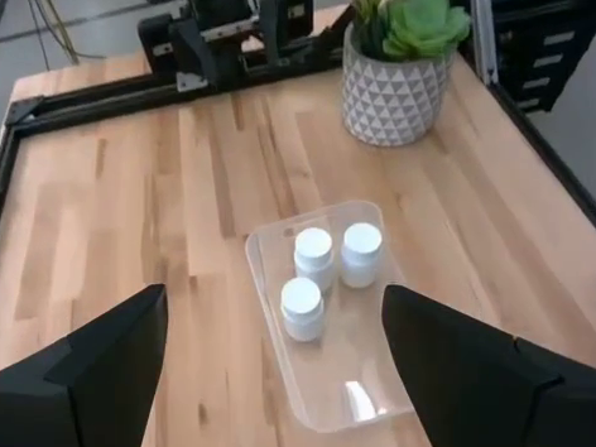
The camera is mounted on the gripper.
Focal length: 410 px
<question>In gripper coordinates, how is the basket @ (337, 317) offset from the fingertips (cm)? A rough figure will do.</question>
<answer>right 10 / down 21 / forward 32</answer>
